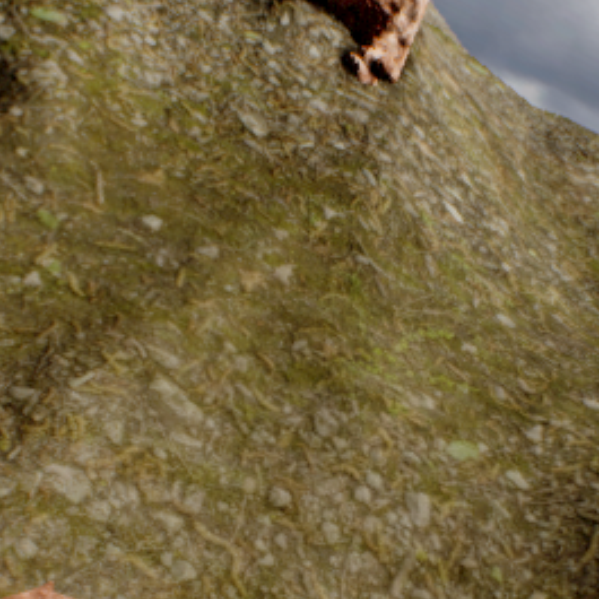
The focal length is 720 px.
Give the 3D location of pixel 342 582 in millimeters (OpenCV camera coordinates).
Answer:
(1336, 8829, 21343)

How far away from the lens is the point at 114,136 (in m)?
35.5

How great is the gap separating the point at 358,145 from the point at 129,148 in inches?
487

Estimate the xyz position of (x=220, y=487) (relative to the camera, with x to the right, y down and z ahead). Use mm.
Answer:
(-2493, 6034, 22595)

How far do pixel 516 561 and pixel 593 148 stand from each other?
52.5 metres

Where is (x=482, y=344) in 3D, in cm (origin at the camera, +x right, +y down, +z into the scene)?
(863, 223, 3351)

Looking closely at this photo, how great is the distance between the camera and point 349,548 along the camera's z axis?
22.3 metres

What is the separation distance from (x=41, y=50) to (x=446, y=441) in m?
26.0

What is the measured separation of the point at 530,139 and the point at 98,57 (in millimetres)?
38217

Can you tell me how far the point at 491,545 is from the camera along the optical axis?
23.8 metres

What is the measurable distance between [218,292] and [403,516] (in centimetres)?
1159

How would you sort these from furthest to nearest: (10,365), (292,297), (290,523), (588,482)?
1. (292,297)
2. (588,482)
3. (10,365)
4. (290,523)

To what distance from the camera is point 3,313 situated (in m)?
25.9

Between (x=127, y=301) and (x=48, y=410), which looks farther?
(x=127, y=301)

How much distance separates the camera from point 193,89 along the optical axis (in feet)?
136

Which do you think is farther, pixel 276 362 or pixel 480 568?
pixel 276 362

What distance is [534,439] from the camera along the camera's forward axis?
28851 mm

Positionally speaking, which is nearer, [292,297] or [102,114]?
[292,297]

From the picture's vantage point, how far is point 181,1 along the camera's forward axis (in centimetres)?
4639

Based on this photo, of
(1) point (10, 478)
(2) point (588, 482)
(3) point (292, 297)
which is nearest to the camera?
(1) point (10, 478)

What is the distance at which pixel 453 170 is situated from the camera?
150ft

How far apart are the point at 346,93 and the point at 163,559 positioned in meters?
32.6

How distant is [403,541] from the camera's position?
911 inches
